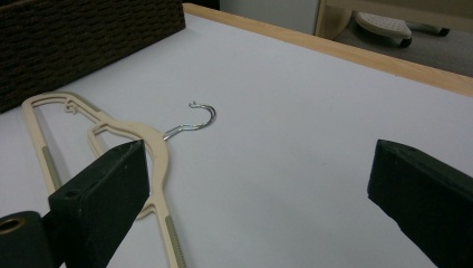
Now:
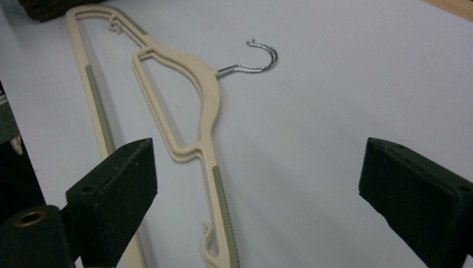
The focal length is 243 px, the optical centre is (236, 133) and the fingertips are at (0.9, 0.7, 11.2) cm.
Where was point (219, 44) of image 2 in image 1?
[164, 109]
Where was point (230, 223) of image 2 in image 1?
[184, 265]
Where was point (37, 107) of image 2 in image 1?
out of view
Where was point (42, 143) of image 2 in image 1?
out of view
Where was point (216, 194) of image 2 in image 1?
[170, 241]
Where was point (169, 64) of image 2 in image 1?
[121, 133]
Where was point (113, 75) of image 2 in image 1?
[69, 151]
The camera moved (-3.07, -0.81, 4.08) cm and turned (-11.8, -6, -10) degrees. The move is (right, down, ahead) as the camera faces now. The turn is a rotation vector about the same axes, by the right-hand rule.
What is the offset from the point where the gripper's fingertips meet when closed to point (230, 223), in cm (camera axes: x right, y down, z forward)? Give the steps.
Same point in image 1: (184, 265)
Lens distortion: small
With the camera's turn undone = (184, 265) rotated by (11.8, 6, 10) degrees = (197, 197)
Shift in x = 197 - 230 = -33 px
Pixels from centre = 197 - 236 = -39 px
Depth = (focal length · move right - pixels from centre · move ahead) / shift = (243 · (-3.07) - (-39) · 4.08) / (-33) = (-746.01 - (-159.12)) / (-33) = -586.89 / (-33) = 17.8 cm
Right of the camera = (x - centre x) · depth / focal length = (230 - 236) · 17.8 / 243 = -0.4 cm
Down from the camera = (y - centre y) · depth / focal length = (223 - 133) · 17.8 / 243 = 6.6 cm
Offset = (right, down, depth) - fingertips = (-0.4, 6.6, 17.8) - (0.9, 0.7, 11.2) = (-1.3, 5.9, 6.6) cm
Would closing now pinch that exact spot? no
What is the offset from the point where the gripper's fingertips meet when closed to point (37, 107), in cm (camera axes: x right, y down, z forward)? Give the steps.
Same point in image 1: out of view, so can't triangulate
Depth ≈ 25.0 cm
Right of the camera ≈ -20.7 cm
Down from the camera ≈ -2.7 cm
Offset = (right, down, depth) - fingertips = (-20.7, -2.7, 25.0) - (0.9, 0.7, 11.2) = (-21.6, -3.4, 13.8) cm
Would closing now pinch that exact spot? no
